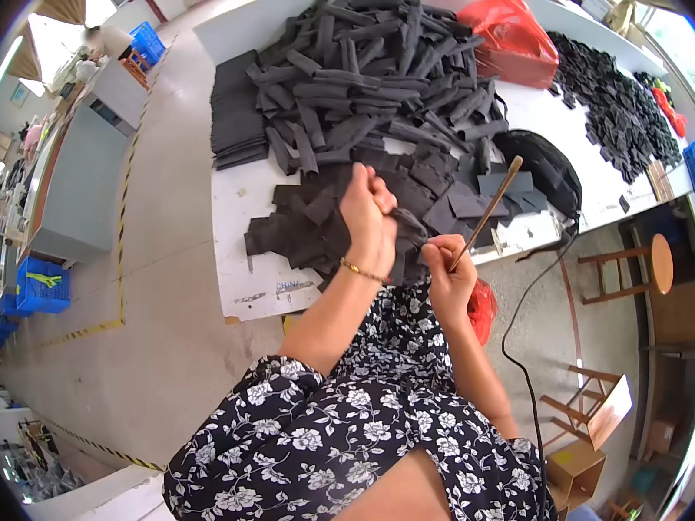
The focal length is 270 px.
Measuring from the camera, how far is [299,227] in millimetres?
528

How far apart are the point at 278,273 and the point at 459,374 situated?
0.406m

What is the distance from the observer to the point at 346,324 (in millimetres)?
350

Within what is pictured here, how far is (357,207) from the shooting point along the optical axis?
0.352 meters

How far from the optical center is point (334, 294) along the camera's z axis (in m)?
0.342

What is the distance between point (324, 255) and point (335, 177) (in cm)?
16.9

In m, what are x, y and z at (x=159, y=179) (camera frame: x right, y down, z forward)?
(-1.351, -0.585, 1.511)

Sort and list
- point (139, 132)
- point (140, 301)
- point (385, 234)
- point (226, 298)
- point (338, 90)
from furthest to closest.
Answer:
point (139, 132) > point (140, 301) > point (226, 298) > point (338, 90) > point (385, 234)

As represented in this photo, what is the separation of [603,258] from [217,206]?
6.567 ft

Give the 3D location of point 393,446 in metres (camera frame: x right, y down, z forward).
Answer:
(0.043, 0.179, 0.210)

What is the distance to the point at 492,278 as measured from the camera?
1.267m

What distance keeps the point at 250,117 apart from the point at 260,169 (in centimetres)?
15.1

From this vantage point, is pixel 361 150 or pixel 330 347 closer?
pixel 330 347

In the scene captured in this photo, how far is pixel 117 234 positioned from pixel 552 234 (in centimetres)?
272.5

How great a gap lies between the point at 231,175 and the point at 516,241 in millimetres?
711

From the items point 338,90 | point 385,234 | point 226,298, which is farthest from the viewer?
point 226,298

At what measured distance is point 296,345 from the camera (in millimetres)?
369

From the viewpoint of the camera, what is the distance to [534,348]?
1.177 m

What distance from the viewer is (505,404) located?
0.333m

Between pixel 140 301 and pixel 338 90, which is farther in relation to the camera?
pixel 140 301

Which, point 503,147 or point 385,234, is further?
point 503,147

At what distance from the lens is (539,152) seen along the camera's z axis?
48.7 centimetres

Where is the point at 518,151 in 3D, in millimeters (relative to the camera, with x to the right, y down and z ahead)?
(408, -265, 508)
